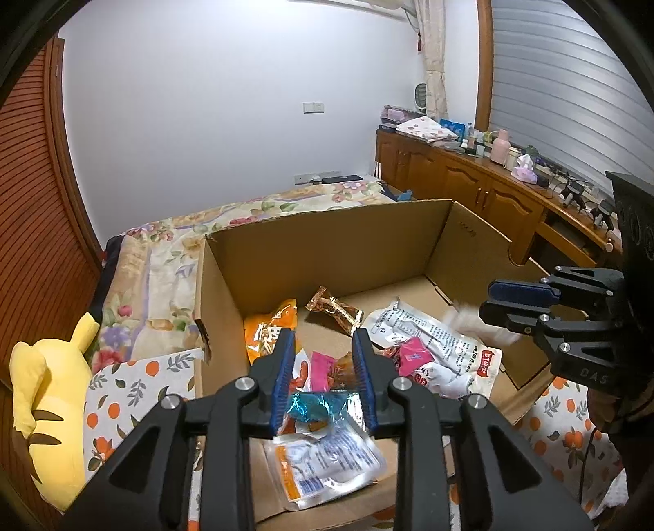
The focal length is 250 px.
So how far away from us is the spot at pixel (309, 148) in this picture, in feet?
6.0

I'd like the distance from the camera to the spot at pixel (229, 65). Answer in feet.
3.9

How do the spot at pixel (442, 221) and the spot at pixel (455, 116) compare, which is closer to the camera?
spot at pixel (442, 221)

